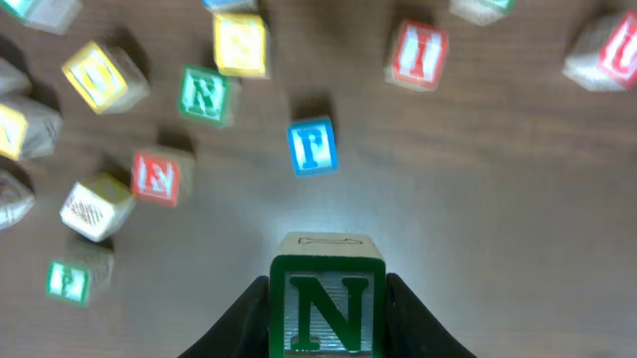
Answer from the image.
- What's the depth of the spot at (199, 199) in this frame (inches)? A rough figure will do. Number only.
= 10
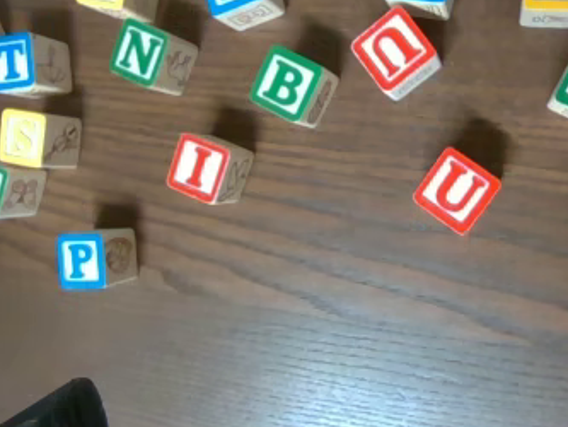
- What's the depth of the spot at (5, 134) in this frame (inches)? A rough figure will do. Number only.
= 13
